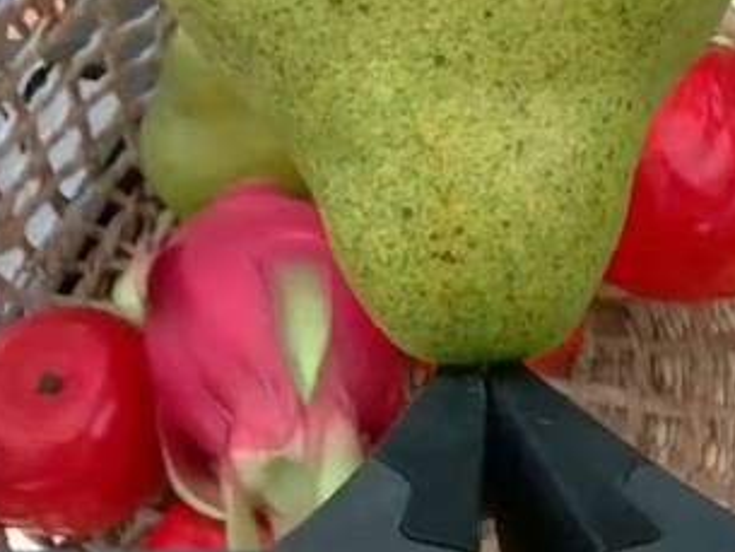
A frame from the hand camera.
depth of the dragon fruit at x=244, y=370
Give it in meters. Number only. 0.217
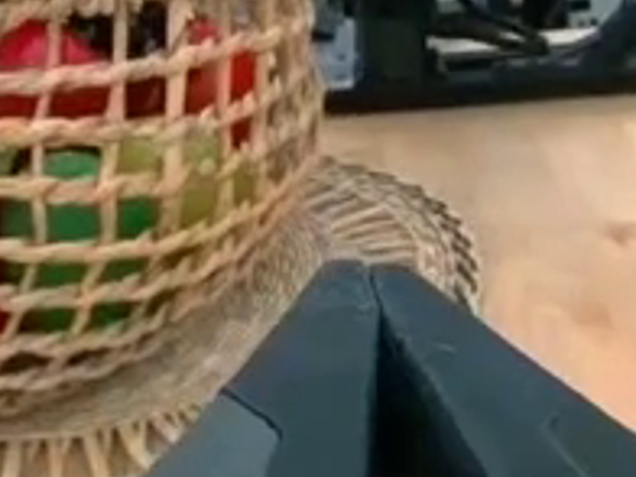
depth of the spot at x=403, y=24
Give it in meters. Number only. 0.725
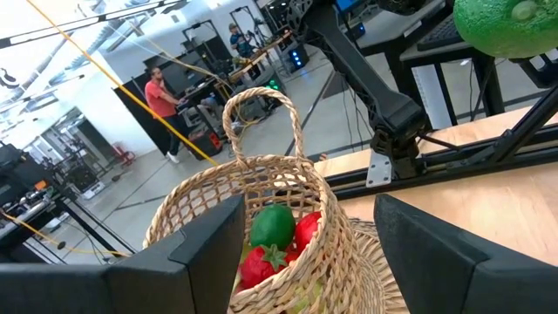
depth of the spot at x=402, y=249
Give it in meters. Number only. 0.084
